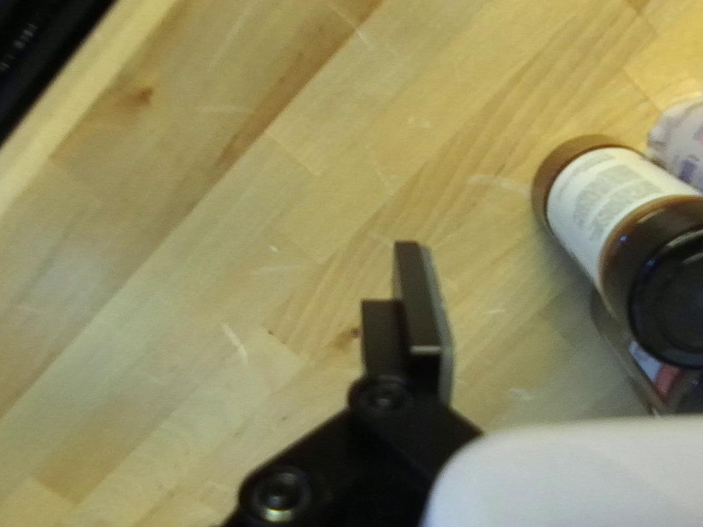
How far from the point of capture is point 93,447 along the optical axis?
33.5 cm

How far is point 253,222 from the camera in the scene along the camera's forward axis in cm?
29.3

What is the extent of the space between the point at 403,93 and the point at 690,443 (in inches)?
8.10

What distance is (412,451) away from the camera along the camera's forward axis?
103mm

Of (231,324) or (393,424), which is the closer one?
(393,424)

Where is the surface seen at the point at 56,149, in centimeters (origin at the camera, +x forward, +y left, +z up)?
(28.0, 11.9, 4.6)

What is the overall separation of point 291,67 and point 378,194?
6.2 centimetres

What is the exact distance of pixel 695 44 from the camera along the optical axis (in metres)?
0.267

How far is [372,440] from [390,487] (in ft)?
0.033

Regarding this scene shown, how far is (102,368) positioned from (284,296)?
0.304 feet

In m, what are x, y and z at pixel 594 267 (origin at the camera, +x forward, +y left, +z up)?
(0.216, -0.075, -0.001)

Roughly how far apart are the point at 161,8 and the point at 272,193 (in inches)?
3.24

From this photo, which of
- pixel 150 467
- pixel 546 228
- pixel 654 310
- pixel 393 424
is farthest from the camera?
pixel 150 467

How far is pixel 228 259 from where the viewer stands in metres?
0.299

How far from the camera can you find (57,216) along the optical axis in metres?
0.290

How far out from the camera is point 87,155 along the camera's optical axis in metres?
0.281

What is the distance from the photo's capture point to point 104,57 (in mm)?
266

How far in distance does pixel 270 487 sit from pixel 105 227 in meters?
0.216

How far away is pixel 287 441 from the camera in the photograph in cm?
33.6

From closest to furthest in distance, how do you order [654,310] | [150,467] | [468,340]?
[654,310], [468,340], [150,467]

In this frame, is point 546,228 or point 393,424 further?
point 546,228

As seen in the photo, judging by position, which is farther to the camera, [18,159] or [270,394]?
[270,394]

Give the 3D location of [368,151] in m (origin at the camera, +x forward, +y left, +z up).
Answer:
(0.282, -0.007, 0.045)
